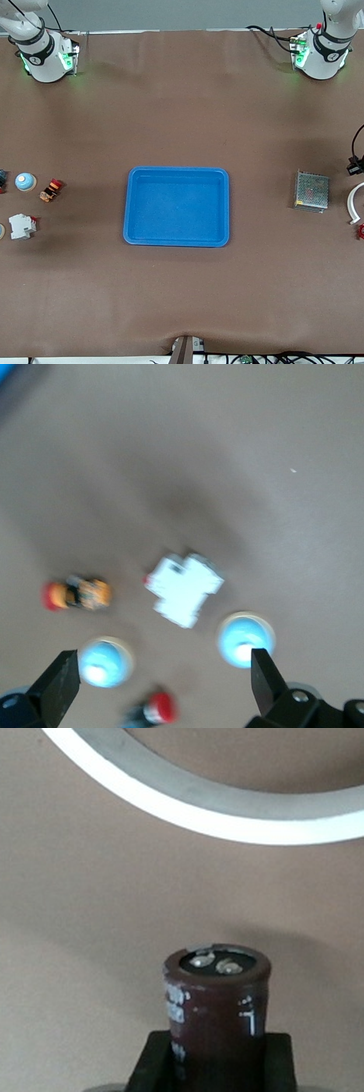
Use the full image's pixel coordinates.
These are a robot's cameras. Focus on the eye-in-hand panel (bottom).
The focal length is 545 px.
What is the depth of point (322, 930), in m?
0.176
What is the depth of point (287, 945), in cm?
18.1
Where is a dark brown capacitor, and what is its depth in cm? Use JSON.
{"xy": [217, 998], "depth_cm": 13.4}
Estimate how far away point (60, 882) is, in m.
0.192
